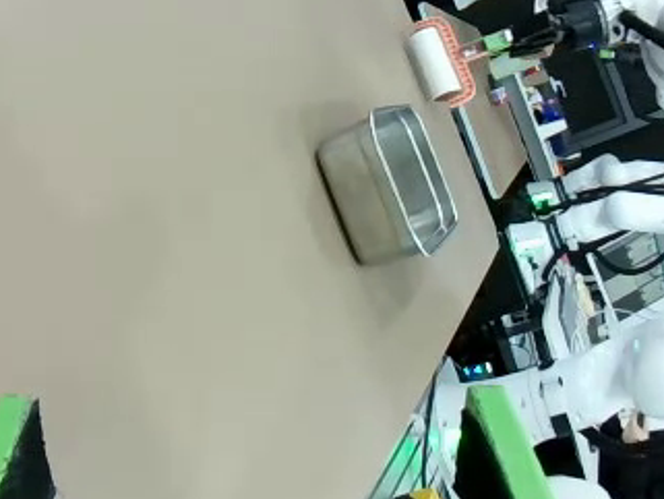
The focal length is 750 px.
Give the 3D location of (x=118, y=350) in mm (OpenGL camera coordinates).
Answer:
(-93, -45, -320)

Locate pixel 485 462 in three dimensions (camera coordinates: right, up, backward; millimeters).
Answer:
(28, -39, -131)

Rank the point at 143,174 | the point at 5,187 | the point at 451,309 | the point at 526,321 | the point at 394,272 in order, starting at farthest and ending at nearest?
1. the point at 526,321
2. the point at 451,309
3. the point at 394,272
4. the point at 143,174
5. the point at 5,187

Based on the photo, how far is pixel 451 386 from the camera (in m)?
1.130

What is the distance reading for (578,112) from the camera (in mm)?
4678

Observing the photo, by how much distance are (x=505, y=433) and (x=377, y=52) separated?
0.819 meters

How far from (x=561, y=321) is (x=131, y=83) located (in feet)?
6.957

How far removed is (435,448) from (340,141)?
0.609 m

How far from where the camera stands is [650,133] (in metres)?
4.536

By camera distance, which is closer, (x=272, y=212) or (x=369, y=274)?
(x=272, y=212)

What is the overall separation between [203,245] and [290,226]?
117 mm

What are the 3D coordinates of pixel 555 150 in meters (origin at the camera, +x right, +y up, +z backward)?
(1.466, 0.627, -4.734)

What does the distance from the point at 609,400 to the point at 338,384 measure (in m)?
0.662

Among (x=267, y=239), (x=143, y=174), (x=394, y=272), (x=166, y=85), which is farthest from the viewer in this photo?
(x=394, y=272)

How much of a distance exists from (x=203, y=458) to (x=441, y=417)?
787 millimetres

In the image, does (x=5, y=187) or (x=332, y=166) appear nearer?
(x=5, y=187)

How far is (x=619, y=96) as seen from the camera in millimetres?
4531

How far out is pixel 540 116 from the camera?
4438mm

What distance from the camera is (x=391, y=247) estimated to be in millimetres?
587

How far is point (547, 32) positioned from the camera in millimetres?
1029

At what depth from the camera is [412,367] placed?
0.652 m

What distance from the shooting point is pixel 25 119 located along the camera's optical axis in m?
0.309

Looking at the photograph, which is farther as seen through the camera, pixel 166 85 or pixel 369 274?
pixel 369 274
